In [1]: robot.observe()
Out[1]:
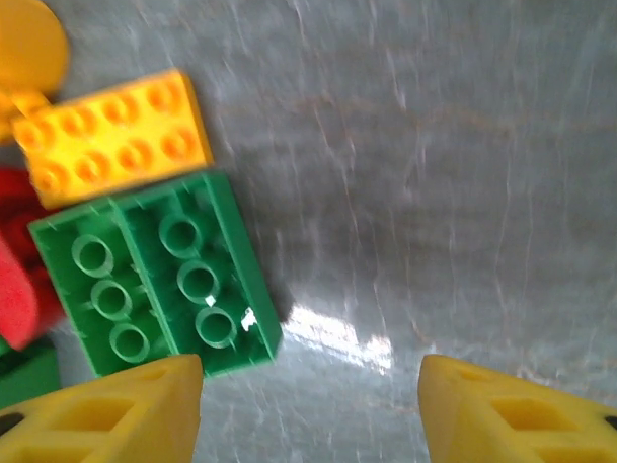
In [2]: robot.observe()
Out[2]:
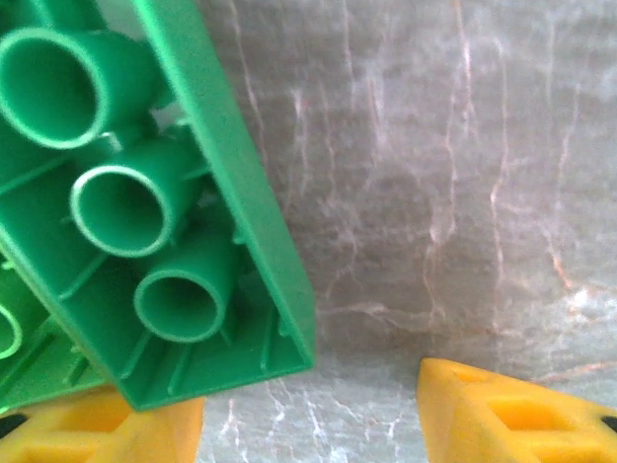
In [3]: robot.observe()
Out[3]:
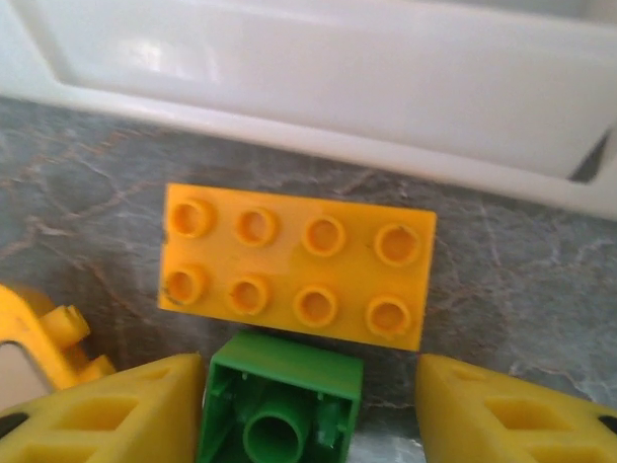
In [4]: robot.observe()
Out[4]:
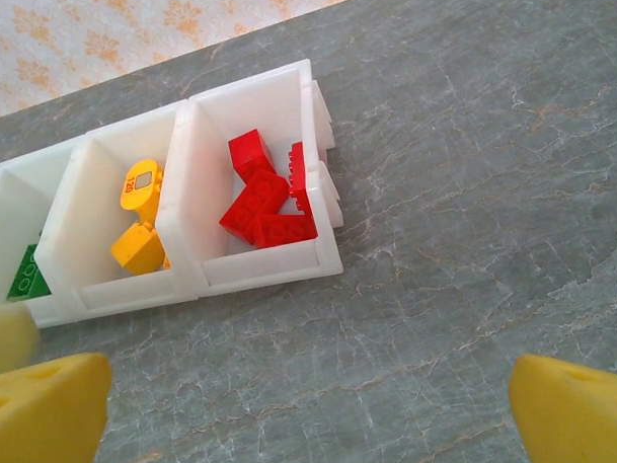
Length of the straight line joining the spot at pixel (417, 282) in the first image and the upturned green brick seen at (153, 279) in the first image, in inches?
Just about 3.6 inches.

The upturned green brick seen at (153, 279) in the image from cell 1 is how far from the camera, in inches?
About 5.0 inches.

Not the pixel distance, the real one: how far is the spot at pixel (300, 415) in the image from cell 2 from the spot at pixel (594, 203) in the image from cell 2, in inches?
Looks like 3.1 inches.

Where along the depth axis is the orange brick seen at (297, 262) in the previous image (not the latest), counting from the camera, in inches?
3.6 inches or so.

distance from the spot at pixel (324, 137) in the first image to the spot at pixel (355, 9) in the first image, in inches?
1.7 inches

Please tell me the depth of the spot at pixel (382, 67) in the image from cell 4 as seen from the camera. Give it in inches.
Somewhere near 16.5 inches.

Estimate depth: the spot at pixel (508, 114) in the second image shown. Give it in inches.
2.6 inches, roughly.

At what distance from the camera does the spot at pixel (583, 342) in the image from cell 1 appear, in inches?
About 5.6 inches.

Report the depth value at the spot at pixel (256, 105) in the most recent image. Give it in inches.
The spot at pixel (256, 105) in the most recent image sits about 14.4 inches away.

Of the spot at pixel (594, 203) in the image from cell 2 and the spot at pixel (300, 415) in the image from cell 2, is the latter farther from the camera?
Yes.

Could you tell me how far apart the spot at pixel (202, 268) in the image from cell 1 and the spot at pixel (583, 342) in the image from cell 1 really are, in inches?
roughly 5.4 inches

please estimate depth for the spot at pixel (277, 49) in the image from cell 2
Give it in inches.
I'd say 2.5 inches.

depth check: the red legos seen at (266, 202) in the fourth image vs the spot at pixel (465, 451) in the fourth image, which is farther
The more distant is the red legos seen at (266, 202) in the fourth image.

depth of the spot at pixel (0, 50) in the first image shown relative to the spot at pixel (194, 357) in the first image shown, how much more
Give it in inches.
The spot at pixel (0, 50) in the first image shown is farther by 1.0 inches.

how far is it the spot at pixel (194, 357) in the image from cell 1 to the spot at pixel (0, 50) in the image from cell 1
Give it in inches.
Around 4.2 inches.

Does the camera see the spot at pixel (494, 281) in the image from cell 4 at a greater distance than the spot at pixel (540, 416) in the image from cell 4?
Yes.

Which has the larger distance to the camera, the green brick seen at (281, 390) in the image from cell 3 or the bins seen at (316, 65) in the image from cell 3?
The green brick sits farther back.

